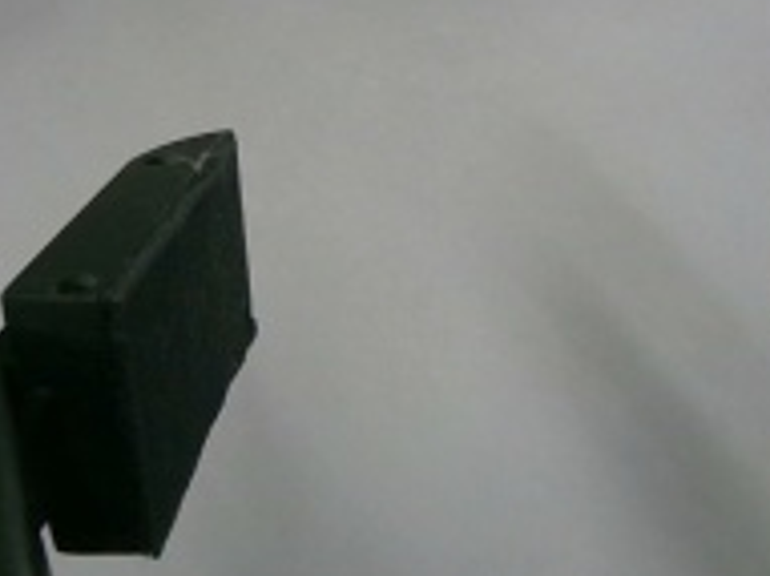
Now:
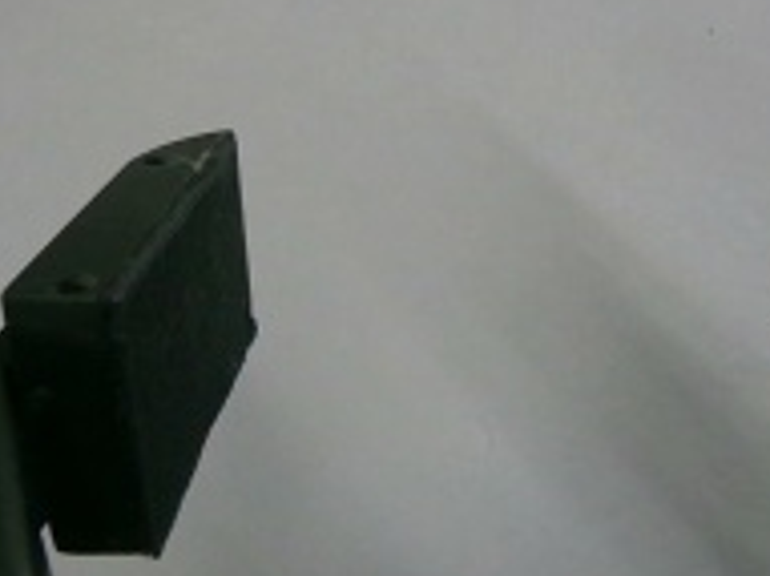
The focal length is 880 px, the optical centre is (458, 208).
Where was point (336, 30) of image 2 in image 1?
[465, 251]
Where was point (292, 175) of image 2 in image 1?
[411, 427]
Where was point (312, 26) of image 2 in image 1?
[438, 242]
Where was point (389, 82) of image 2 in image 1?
[521, 326]
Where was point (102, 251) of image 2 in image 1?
on the gripper
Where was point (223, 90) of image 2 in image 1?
[339, 307]
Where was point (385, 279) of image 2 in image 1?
out of view
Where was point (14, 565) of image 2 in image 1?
on the gripper
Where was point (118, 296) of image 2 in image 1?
on the gripper
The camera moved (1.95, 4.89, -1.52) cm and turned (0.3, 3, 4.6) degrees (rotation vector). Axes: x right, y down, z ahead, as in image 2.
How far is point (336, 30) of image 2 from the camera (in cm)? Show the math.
Match in image 1: (465, 251)
Lens distortion: small
Without the rotation = (465, 251) rotated by (-0.3, -3, -4.6) degrees = (423, 257)
Parallax in y = 257 − 30 = 227 px
Pixels from centre = 257 − 208 = 49 px
Depth = (focal length × move down − pixels from centre × move ahead) ÷ parallax = (880 × 4.89 − 49 × (-1.52)) ÷ 227 = (4303.2 − (-74.48)) ÷ 227 = 4377.68 ÷ 227 = 19.3 cm
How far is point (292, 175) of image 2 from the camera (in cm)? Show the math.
Match in image 1: (411, 427)
Lens distortion: small
Without the rotation = (411, 427) rotated by (-0.3, -3, -4.6) degrees = (383, 438)
Parallax in y = 438 − 175 = 263 px
Pixels from centre = 438 − 208 = 230 px
Depth = (focal length × move down − pixels from centre × move ahead) ÷ parallax = (880 × 4.89 − 230 × (-1.52)) ÷ 263 = (4303.2 − (-349.6)) ÷ 263 = 4652.8 ÷ 263 = 17.7 cm
